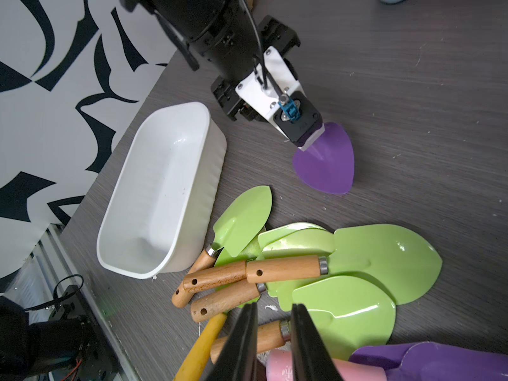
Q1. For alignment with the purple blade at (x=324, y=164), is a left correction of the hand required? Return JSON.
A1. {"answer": false}

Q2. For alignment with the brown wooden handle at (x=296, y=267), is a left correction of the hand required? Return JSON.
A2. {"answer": false}

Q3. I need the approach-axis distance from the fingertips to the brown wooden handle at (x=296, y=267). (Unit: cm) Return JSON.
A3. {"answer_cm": 10.5}

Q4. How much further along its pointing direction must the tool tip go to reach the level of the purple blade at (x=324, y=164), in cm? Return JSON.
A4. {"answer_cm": 14.5}

